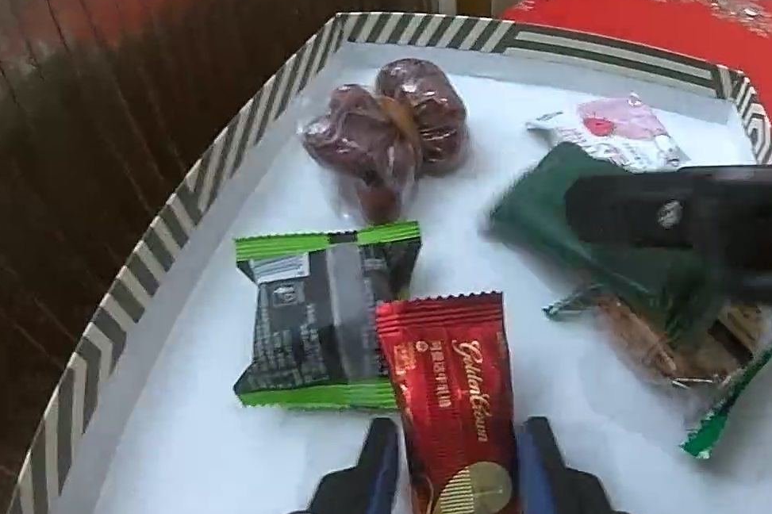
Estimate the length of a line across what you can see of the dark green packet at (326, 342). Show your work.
True size ≈ 5.1 cm
Endpoints: (326, 407), (328, 233)
Size in the image = √((328 - 326)² + (407 - 233)²) = 174 px
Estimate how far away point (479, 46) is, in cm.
22.9
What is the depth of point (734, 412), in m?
0.14
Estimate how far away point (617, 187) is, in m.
0.11
